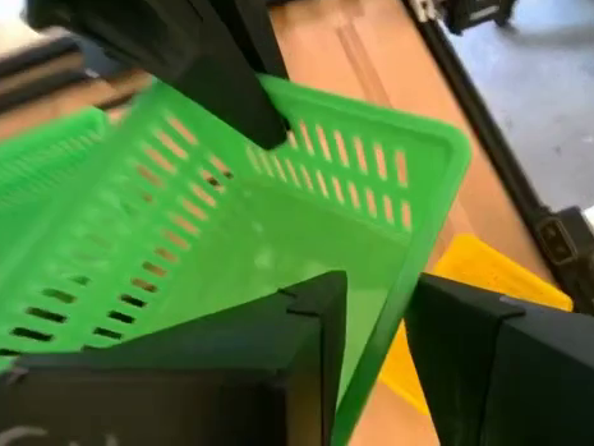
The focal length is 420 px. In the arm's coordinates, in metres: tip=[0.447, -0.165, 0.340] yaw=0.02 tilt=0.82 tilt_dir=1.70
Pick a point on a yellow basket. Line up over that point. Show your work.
Yellow basket: pixel (470, 265)
Spot straight below the gripper: (391, 385)
Error right in the picture: about 0.080 m
Error up in the picture: about 0.104 m
Picture right, in the arm's axes = (cos(yaw), sin(yaw)) = (cos(0.02), sin(0.02)) = (1.000, 0.020)
Picture up, in the arm's axes = (-sin(yaw), cos(yaw)) = (-0.020, 1.000)
Move = error right * picture right + error up * picture up = 0.080 * (1.000, 0.020) + 0.104 * (-0.020, 1.000) = (0.078, 0.106) m
Goal = tip + move = (0.447, -0.165) + (0.078, 0.106) = (0.525, -0.059) m
Distance to move = sqrt(0.078^2 + 0.106^2) = 0.132 m
Lined up already (within 0.02 m)? 0.132 >= 0.02, so no
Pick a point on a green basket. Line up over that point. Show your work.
Green basket: pixel (201, 221)
Spot straight below the gripper: (391, 385)
Error right in the picture: about -0.080 m
Error up in the picture: about 0.051 m
Picture right, in the arm's axes = (cos(yaw), sin(yaw)) = (cos(0.02), sin(0.02)) = (1.000, 0.020)
Picture up, in the arm's axes = (-sin(yaw), cos(yaw)) = (-0.020, 1.000)
Move = error right * picture right + error up * picture up = -0.080 * (1.000, 0.020) + 0.051 * (-0.020, 1.000) = (-0.081, 0.049) m
Goal = tip + move = (0.447, -0.165) + (-0.081, 0.049) = (0.366, -0.116) m
Distance to move = sqrt((-0.081)^2 + 0.049^2) = 0.095 m
Lined up already (within 0.02 m)? 0.095 >= 0.02, so no
